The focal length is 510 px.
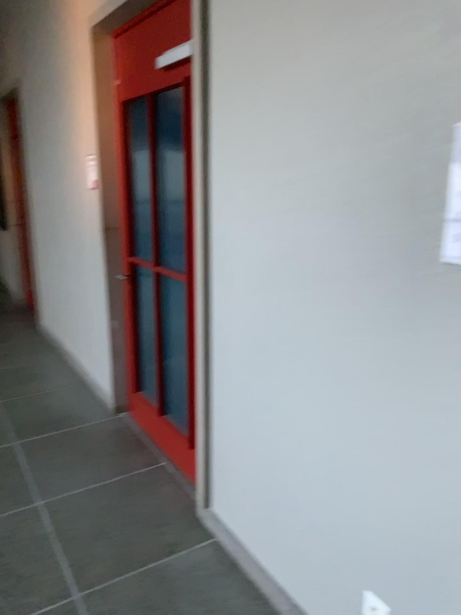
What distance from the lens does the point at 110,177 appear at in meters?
3.28

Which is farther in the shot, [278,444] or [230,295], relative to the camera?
[230,295]

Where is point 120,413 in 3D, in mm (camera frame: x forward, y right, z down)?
(3467, -750, 770)

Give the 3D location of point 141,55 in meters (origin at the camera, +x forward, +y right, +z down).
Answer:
(2.73, -0.47, -1.32)

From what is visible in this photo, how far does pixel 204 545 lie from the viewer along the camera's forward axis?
87.4 inches

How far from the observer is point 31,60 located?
14.4 ft

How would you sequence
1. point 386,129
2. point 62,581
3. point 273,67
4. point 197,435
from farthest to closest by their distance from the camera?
point 197,435, point 62,581, point 273,67, point 386,129

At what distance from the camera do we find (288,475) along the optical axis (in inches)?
73.4

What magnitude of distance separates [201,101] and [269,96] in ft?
1.38

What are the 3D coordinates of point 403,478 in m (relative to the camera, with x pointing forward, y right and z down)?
(1.37, 0.47, 0.48)

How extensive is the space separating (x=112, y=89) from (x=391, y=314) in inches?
98.8

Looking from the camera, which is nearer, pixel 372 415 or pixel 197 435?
pixel 372 415

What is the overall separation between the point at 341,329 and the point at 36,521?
1781 mm

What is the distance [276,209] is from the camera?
5.66 feet

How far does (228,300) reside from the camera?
2074 mm

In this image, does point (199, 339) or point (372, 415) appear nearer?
point (372, 415)

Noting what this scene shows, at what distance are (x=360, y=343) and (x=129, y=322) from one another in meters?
2.13

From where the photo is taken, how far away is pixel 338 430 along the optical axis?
1.59 m

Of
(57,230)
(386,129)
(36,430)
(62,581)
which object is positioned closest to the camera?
(386,129)

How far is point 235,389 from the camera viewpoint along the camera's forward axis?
6.99 ft

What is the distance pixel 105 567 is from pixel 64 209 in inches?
121

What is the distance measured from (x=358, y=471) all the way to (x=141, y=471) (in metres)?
1.57

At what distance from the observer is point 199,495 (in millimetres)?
2445
